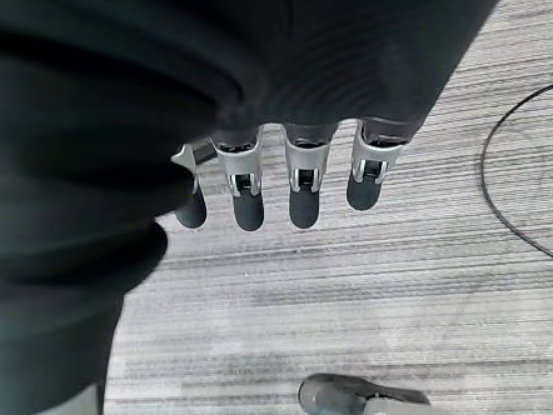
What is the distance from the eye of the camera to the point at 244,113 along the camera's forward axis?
0.093 m

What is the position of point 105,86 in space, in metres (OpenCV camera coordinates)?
(-0.022, -0.016, 0.053)

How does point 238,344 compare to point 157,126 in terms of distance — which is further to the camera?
point 238,344

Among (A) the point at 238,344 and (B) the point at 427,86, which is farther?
(A) the point at 238,344

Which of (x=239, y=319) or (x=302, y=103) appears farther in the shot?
(x=239, y=319)

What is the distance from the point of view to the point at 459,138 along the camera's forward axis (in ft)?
2.117

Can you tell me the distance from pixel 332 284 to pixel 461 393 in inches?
9.51

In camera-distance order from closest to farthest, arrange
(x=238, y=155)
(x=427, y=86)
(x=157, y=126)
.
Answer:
(x=157, y=126)
(x=427, y=86)
(x=238, y=155)

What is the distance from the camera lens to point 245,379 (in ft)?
1.995

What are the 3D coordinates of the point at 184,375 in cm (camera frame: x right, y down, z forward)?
(-14.9, 27.4, 62.6)

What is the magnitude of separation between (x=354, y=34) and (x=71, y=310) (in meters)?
0.064

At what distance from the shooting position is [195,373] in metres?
0.624

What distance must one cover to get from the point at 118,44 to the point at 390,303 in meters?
0.607

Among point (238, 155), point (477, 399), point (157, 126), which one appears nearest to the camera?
point (157, 126)

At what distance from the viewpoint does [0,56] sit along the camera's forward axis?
0.045 metres

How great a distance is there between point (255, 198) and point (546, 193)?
60.1cm

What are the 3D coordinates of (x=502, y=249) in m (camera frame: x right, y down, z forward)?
(0.342, 0.064, 0.597)

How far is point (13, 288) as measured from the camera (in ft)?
0.147

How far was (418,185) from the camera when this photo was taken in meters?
0.637

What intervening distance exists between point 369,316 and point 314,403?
0.162 metres

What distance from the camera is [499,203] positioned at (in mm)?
612

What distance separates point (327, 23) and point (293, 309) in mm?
584

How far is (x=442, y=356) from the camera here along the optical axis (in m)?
0.576
